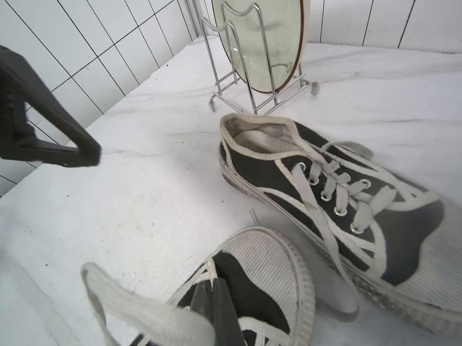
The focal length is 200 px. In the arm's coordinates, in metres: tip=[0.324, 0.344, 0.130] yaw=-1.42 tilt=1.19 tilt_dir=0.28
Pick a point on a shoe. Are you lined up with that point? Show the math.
Shoe: at (406, 247)
Spot straight below the gripper: (251, 322)
Offset right in the image ≈ 0.118 m
Offset up in the image ≈ 0.033 m
Image right, in the arm's axes = (cos(yaw), sin(yaw)) = (cos(-1.42), sin(-1.42)) = (0.150, -0.989)
Image up, in the arm's axes = (-sin(yaw), cos(yaw)) = (0.989, 0.150)
Move = offset right × image right + offset up × image up = 0.118 × (0.150, -0.989) + 0.033 × (0.989, 0.150) = (0.050, -0.112) m
New position = tip + move = (0.324, 0.344) + (0.050, -0.112) = (0.374, 0.232) m
Length of the move = √(0.050² + (-0.112)²) = 0.123 m
Lined up (within 0.02 m)? 0.123 ≥ 0.02, so no
